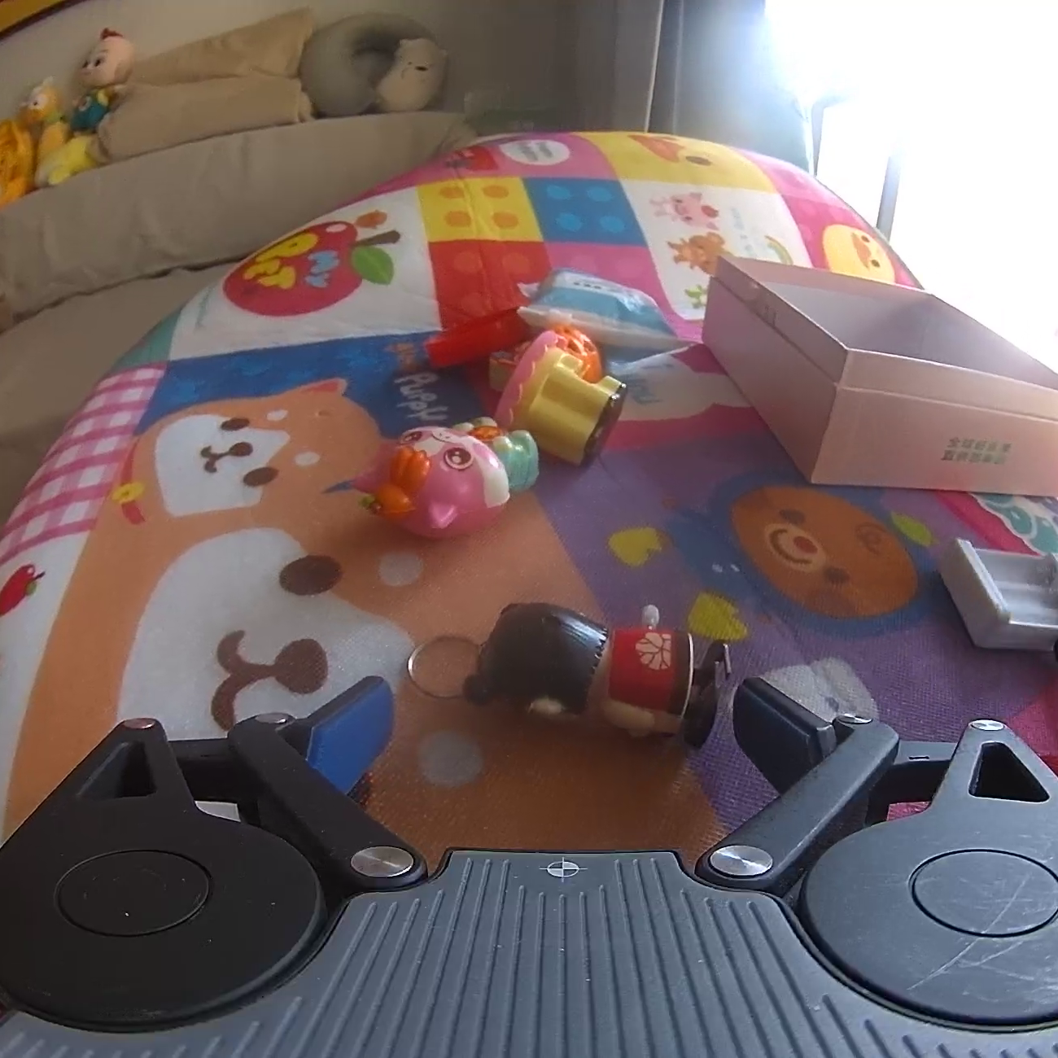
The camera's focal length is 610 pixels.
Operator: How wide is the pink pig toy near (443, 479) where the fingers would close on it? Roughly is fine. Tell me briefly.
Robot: Probably around 0.04 metres.
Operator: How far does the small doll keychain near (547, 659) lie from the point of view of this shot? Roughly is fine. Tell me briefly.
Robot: 0.15 metres or so.
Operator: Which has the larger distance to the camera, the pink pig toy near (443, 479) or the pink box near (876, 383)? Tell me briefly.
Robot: The pink box sits farther back.
